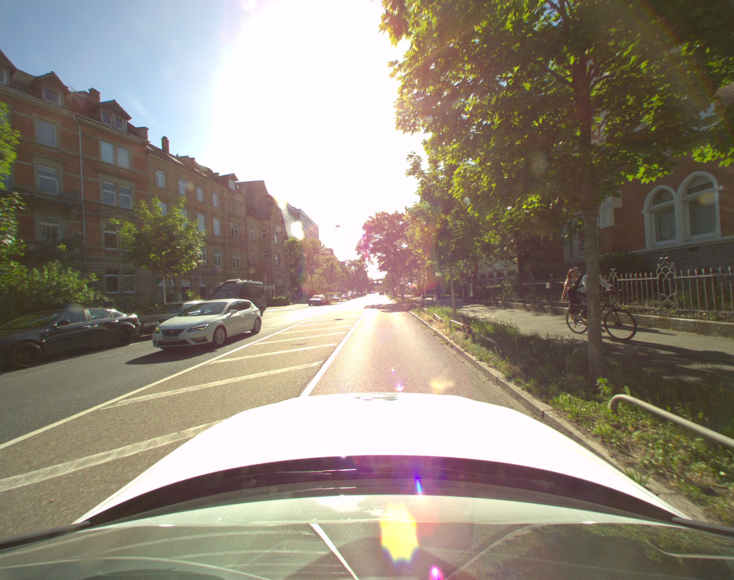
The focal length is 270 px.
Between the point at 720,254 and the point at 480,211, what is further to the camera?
the point at 720,254

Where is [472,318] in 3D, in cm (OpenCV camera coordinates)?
(371, 111, 1021)

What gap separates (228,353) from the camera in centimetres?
678

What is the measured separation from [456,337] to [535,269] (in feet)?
49.2

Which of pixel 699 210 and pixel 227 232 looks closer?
pixel 699 210

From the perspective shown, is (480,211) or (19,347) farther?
(19,347)

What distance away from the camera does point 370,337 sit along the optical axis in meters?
8.65

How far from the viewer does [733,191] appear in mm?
9844

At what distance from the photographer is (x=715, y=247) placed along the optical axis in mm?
10460

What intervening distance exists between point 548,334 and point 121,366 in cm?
916

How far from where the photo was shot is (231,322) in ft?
30.0

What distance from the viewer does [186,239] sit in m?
16.8

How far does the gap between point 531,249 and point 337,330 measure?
1834 cm

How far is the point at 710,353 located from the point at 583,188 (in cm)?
375

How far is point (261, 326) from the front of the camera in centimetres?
1140

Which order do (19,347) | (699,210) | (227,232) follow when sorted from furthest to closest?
(227,232) > (699,210) > (19,347)

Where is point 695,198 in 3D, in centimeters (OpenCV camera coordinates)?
(1322, -361, 1123)

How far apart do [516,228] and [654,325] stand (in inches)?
202

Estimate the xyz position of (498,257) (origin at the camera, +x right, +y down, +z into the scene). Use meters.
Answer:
(9.88, -2.38, 21.42)

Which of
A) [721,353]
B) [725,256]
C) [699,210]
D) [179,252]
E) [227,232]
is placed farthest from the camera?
[227,232]

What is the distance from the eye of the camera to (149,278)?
26.2 m

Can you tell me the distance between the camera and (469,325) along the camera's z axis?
9134 mm

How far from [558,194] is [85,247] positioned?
3160 cm
